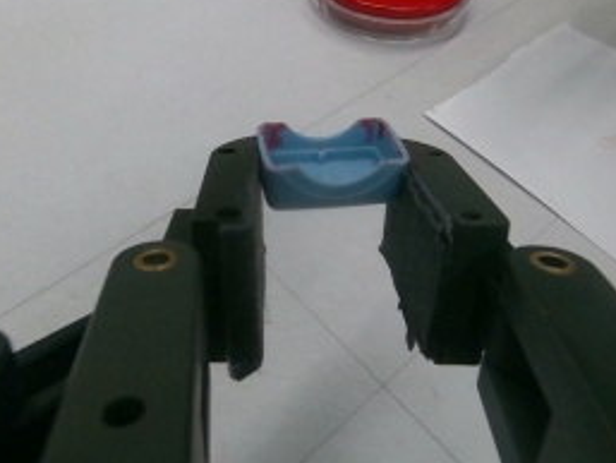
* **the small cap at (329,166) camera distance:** 8.5 cm.
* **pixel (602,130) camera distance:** 22.0 cm.
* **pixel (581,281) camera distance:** 7.3 cm.
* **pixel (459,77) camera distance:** 23.6 cm.
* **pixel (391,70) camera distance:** 23.6 cm.
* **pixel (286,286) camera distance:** 16.9 cm.
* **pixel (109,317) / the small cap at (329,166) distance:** 4.1 cm.
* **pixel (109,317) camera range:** 6.4 cm.
